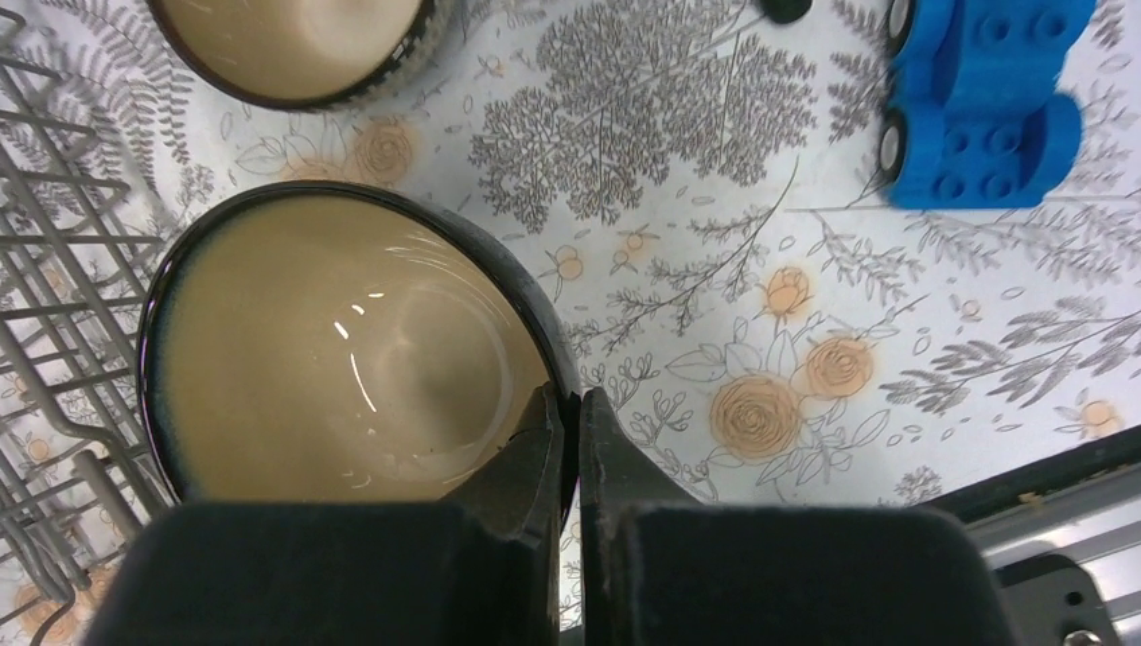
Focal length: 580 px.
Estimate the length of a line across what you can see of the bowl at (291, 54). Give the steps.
Actual size ≈ 8.8 cm
Edge pixels: (179, 54), (429, 54)
Apparent size = 429 - 179 = 250 px
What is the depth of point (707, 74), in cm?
23.6
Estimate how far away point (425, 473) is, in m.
0.191
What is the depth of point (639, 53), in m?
0.239
